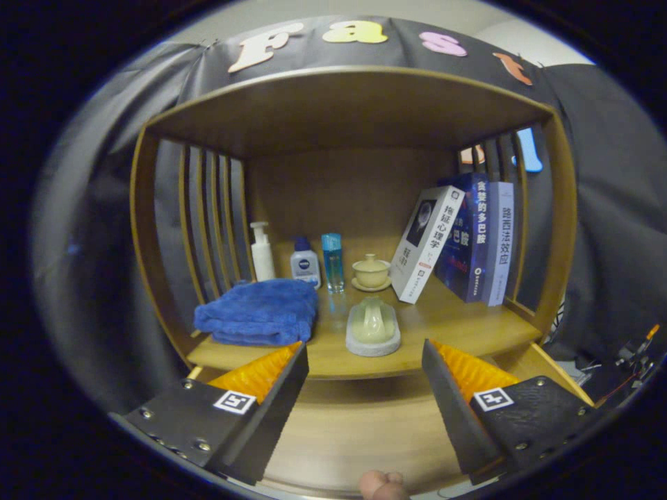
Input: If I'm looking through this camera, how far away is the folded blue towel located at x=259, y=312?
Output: 11.2 in
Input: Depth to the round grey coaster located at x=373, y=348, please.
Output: 9.9 in
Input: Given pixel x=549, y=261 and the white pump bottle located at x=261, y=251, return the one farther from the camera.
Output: the white pump bottle located at x=261, y=251
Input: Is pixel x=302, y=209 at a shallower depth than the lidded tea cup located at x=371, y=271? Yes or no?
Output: no
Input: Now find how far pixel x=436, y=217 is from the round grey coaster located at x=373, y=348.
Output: 10.5 in
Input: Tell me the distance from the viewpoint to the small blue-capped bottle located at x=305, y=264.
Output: 19.1 in
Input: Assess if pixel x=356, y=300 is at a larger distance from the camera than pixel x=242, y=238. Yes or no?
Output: no
